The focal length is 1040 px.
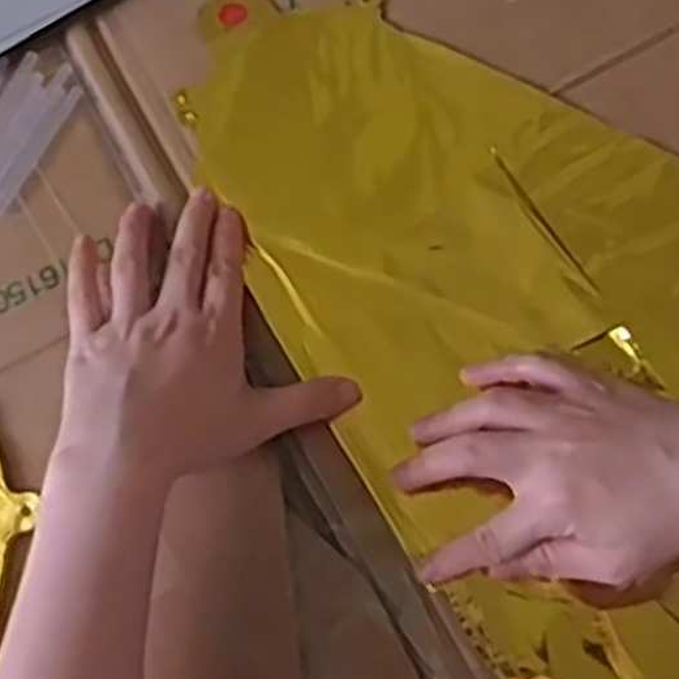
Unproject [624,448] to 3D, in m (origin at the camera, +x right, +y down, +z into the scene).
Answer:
(0.118, 0.045, 0.425)

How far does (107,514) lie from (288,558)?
0.316 ft

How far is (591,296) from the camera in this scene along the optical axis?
0.488 metres

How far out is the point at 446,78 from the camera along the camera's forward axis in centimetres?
53.0

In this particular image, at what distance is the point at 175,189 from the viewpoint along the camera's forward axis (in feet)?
1.750

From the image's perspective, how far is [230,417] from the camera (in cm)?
45.4

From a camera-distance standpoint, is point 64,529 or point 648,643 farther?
point 648,643

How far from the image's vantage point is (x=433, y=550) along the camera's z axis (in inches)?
18.27

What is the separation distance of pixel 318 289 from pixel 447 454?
109mm

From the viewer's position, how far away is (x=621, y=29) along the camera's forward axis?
0.527m

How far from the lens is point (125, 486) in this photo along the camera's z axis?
1.358 ft

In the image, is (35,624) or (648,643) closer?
(35,624)

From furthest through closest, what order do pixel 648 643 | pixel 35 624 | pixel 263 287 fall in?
pixel 263 287 → pixel 648 643 → pixel 35 624

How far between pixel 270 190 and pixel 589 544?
0.230 meters

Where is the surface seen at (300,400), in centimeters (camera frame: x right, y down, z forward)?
(-1.7, 2.7, 47.0)

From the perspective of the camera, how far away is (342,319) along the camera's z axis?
498 mm

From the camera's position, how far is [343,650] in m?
0.460

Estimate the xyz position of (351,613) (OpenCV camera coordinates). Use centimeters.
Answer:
(0.6, 11.9, 46.3)

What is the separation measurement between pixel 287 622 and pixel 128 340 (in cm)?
14.2

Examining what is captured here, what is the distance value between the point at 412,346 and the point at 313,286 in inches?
2.24

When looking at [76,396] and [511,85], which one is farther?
[511,85]

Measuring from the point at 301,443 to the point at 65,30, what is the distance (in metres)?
0.267

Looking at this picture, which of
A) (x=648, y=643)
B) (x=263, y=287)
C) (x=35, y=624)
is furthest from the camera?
(x=263, y=287)
